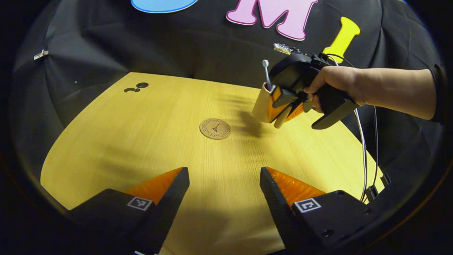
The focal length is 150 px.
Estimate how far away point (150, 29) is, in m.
0.446
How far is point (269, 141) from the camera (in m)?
0.398
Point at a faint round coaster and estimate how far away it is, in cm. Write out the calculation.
Pixel: (216, 130)
Edges: (200, 128), (230, 128)
Apparent span = 230 − 200 = 30 px
Actual span ≈ 8.6 cm
Distance from the camera = focal length × actual span ÷ apparent span = 150 × 8.6 ÷ 30 = 43.0 cm
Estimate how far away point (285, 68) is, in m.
0.234
